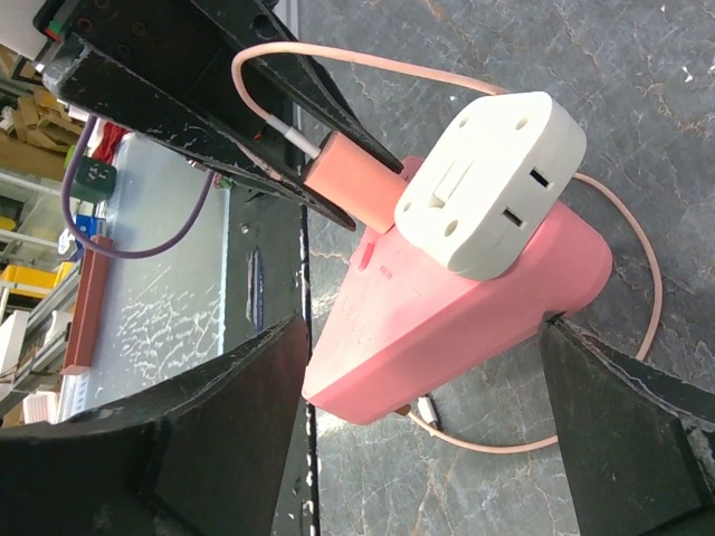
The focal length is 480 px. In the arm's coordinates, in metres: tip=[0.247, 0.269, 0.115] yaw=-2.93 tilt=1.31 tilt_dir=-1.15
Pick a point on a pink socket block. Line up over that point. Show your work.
Pink socket block: at (421, 323)
Spot straight below the gripper: (432, 326)
Error right in the image: about -0.004 m
Error up in the image: about 0.002 m
Image right, in the arm's axes = (cos(yaw), sin(yaw)) = (cos(-2.93), sin(-2.93)) = (-0.978, -0.210)
Image up, in the arm's axes = (-sin(yaw), cos(yaw)) = (0.210, -0.978)
Move = error right * image right + error up * image up = -0.004 * (-0.978, -0.210) + 0.002 * (0.210, -0.978) = (0.004, -0.001) m
Target = tip + move = (0.247, 0.269) + (0.004, -0.001) = (0.251, 0.268) m
Length of the move = sqrt(0.004^2 + (-0.001)^2) = 0.004 m
Lined up before the move (within 0.02 m)? 0.004 < 0.02, so yes
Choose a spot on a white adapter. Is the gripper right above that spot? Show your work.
White adapter: at (487, 184)
Spot straight below the gripper: (432, 326)
Error right in the image: about 0.034 m
Error up in the image: about 0.031 m
Image right, in the arm's axes = (cos(yaw), sin(yaw)) = (cos(-2.93), sin(-2.93)) = (-0.978, -0.210)
Image up, in the arm's axes = (-sin(yaw), cos(yaw)) = (0.210, -0.978)
Move = error right * image right + error up * image up = 0.034 * (-0.978, -0.210) + 0.031 * (0.210, -0.978) = (-0.027, -0.037) m
Target = tip + move = (0.247, 0.269) + (-0.027, -0.037) = (0.220, 0.232) m
Length of the move = sqrt((-0.027)^2 + (-0.037)^2) = 0.046 m
Lined up (within 0.02 m)? 0.046 >= 0.02, so no
